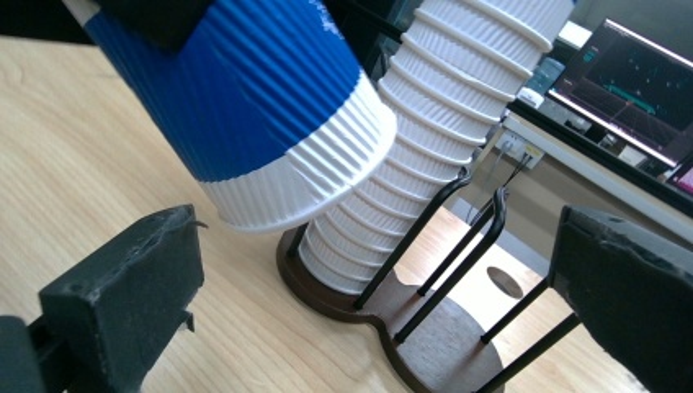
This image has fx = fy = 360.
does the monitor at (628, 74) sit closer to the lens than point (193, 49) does no
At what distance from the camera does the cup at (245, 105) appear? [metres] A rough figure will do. around 0.09 m
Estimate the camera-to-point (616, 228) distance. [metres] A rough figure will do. around 0.08 m
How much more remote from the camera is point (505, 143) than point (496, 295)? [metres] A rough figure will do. around 1.03 m
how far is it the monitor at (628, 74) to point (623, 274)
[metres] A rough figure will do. around 1.87 m
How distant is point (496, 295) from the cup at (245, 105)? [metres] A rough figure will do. around 0.38 m
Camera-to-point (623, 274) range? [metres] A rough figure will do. around 0.07 m
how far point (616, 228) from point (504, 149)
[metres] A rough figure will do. around 1.49 m
